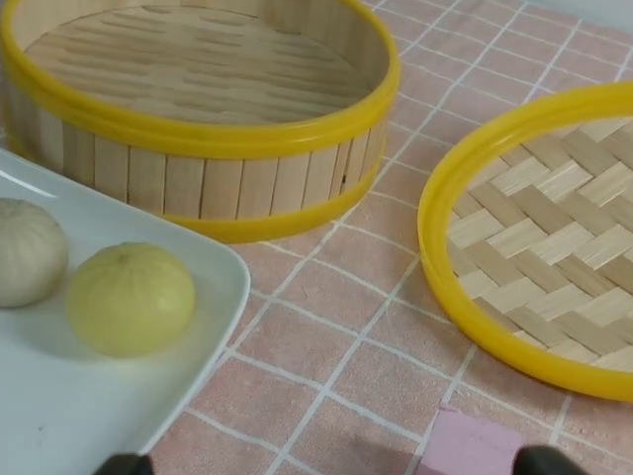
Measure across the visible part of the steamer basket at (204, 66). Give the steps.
Real size ≈ 22.2 cm
Edge pixels: (3, 9), (382, 151)
Size in the image = √((382 - 3)² + (151 - 9)²) = 405 px
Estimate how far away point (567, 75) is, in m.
0.673
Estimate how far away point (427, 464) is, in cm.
33.1
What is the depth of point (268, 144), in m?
0.439
